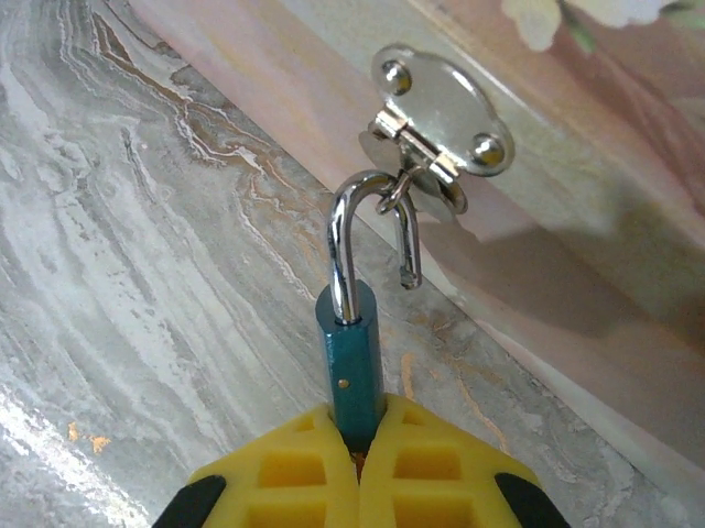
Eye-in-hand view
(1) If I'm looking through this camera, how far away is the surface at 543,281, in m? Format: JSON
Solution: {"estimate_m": 0.080}
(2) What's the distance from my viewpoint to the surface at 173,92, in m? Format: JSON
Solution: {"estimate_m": 0.137}
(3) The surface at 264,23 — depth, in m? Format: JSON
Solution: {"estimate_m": 0.082}
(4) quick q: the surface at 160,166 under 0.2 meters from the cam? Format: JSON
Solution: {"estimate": true}
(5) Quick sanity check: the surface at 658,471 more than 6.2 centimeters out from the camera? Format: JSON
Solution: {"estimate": true}
